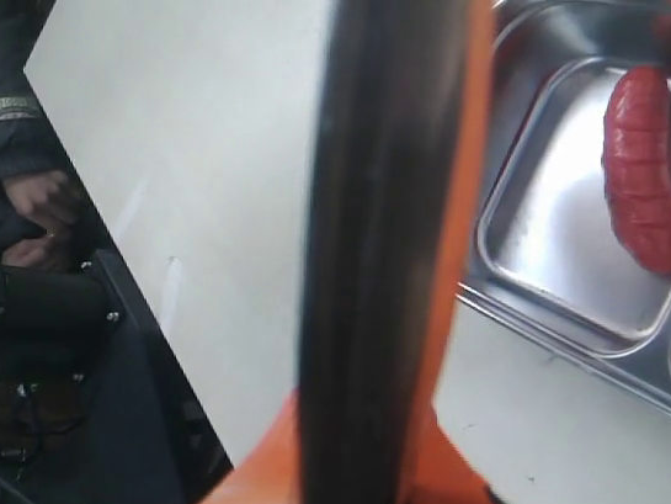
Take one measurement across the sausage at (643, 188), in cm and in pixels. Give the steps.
Real size ≈ 9.4 cm
Edge pixels: (626, 72), (657, 274)
Apparent size = sqrt((657 - 626)^2 + (274 - 72)^2) = 204 px
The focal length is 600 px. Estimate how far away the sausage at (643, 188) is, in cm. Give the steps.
Distance = focal length * real size / apparent size = 600 * 9.4 / 204 = 27.6 cm
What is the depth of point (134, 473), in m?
0.57
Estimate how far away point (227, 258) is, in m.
0.48
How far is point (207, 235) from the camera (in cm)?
50.0
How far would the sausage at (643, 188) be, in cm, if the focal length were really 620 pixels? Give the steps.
Distance = focal length * real size / apparent size = 620 * 9.4 / 204 = 28.6 cm
